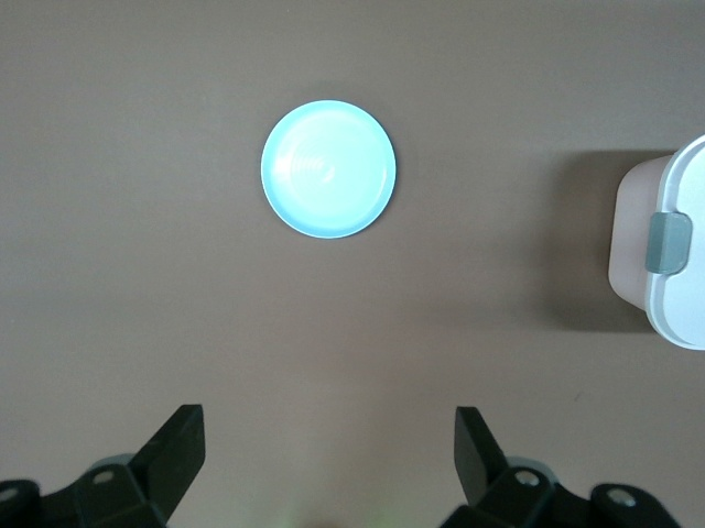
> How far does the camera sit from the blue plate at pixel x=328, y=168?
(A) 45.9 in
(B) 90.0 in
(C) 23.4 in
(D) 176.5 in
C
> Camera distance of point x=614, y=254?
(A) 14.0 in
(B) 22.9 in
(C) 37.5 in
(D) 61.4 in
B
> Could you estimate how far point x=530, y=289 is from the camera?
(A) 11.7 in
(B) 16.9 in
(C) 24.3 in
C
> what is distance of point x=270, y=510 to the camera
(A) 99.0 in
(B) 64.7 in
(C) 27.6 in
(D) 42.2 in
C
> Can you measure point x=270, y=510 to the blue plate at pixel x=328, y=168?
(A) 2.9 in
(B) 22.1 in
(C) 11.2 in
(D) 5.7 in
B
